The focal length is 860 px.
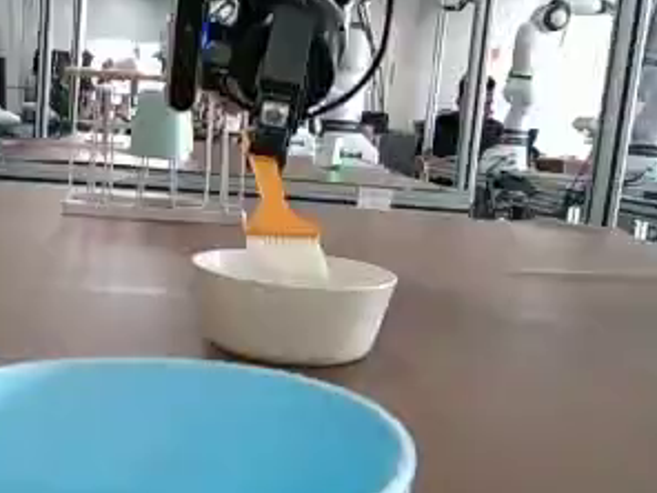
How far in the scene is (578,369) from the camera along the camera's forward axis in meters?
0.529

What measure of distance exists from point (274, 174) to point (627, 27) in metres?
1.118

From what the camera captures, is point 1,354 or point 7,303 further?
point 7,303

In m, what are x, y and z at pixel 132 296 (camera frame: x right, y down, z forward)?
(-0.140, 0.035, 0.601)

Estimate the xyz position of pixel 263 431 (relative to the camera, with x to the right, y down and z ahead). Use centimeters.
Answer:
(-1.1, 3.2, 14.6)

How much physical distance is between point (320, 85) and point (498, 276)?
342mm

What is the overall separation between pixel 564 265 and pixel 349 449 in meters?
0.876

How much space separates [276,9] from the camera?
1.899 ft

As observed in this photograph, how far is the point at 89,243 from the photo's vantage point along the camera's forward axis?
82.0 centimetres

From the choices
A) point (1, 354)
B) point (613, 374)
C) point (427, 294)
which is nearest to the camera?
point (1, 354)

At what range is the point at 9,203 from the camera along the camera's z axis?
3.499 feet

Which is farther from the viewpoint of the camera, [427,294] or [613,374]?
[427,294]

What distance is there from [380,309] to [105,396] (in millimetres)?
343

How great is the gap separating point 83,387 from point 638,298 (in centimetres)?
73.4

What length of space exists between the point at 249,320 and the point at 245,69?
0.656ft

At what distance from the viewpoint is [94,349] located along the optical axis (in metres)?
0.452

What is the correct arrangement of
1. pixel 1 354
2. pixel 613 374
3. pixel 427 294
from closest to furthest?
pixel 1 354
pixel 613 374
pixel 427 294

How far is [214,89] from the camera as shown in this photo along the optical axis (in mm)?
595

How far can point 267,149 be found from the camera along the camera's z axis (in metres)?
0.549

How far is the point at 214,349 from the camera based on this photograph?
1.574 feet

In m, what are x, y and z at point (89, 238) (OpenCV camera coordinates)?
(-0.238, -0.008, 0.836)

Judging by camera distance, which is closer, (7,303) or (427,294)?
(7,303)

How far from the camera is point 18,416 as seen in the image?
0.135 m
